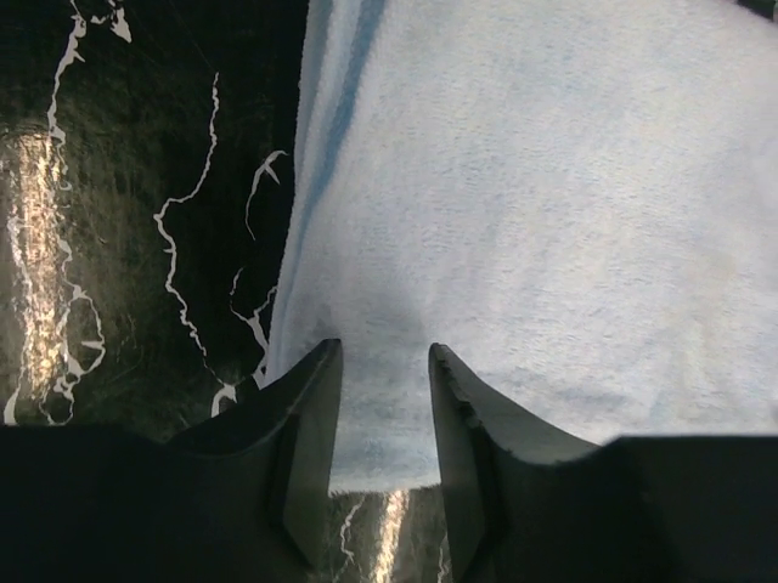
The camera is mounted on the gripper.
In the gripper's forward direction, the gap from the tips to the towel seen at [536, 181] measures 0.061 m.
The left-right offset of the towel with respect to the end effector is 0.054 m right.
